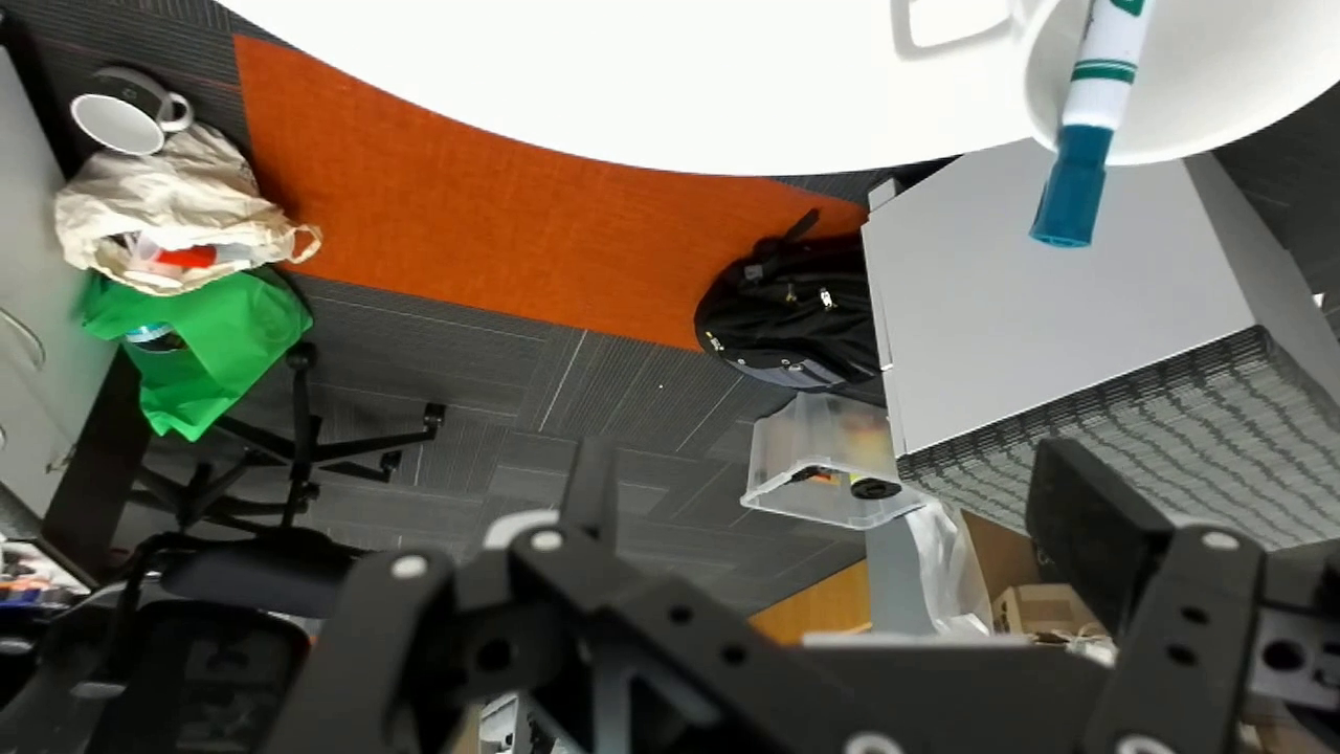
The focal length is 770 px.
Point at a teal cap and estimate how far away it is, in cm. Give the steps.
Location: (1072, 195)
Edge pixels: (1058, 247), (1085, 126)
Span in the image = √((1085 - 1058)² + (247 - 126)²) = 124 px
Actual span ≈ 3.6 cm
Depth = focal length · actual span / span in the image = 770 · 3.6 / 124 = 22.4 cm
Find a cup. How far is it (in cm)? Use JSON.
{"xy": [128, 111], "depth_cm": 120.6}
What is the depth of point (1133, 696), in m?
0.076
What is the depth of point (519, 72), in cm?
32.3
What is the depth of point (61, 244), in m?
1.366
